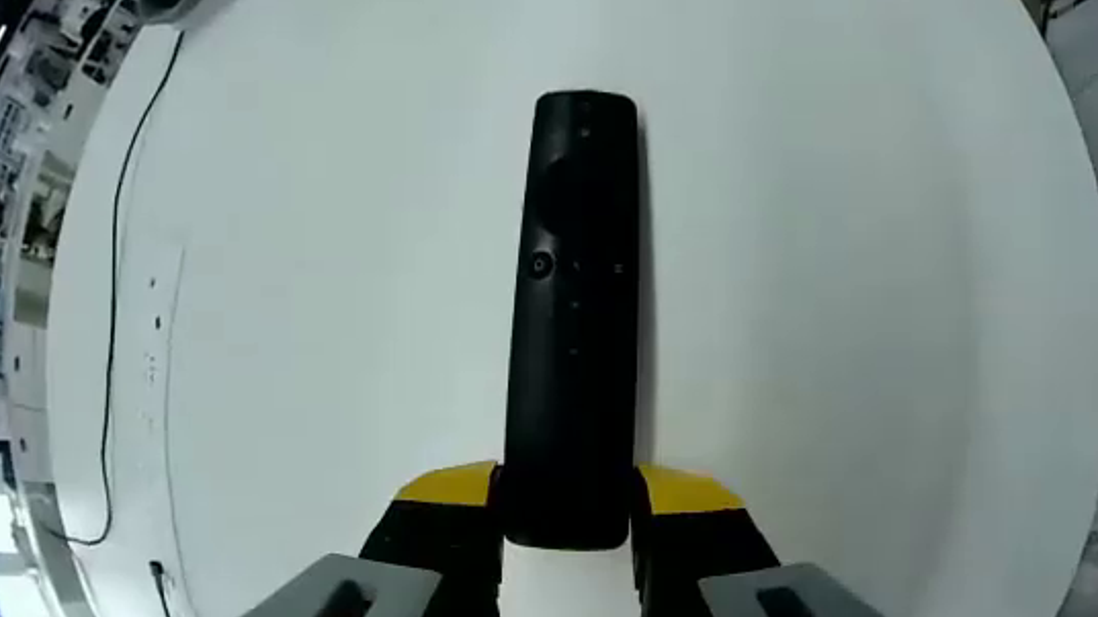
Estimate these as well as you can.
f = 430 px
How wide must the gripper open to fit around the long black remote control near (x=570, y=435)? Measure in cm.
Around 3.4 cm, I'd say.
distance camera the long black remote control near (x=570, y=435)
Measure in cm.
I'd estimate 10.7 cm.
